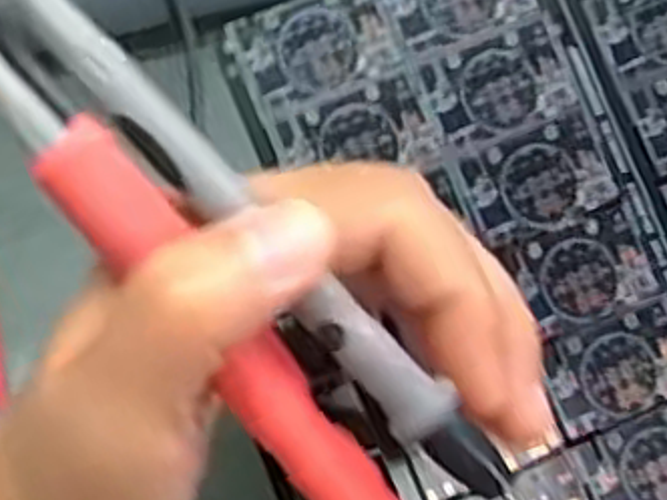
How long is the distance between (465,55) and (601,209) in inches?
1.92

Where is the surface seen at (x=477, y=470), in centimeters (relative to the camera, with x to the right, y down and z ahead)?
(2.5, 4.0, 22.5)

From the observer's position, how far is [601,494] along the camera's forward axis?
0.297 meters

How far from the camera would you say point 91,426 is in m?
0.209

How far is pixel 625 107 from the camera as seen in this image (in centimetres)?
31.3

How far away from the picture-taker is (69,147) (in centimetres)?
21.4

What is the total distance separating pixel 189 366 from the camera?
0.673 feet

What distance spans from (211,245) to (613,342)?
0.434 ft

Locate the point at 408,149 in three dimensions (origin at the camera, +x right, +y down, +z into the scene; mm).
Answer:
(17, -23, 297)

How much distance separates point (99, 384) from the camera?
20.7 centimetres

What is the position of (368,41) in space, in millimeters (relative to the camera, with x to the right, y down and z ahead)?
(8, -48, 297)

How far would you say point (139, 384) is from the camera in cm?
20.6

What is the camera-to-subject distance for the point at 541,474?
0.294 m

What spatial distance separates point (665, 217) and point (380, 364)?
0.383ft

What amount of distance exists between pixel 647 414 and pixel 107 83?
157 millimetres

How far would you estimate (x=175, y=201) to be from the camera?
220 millimetres
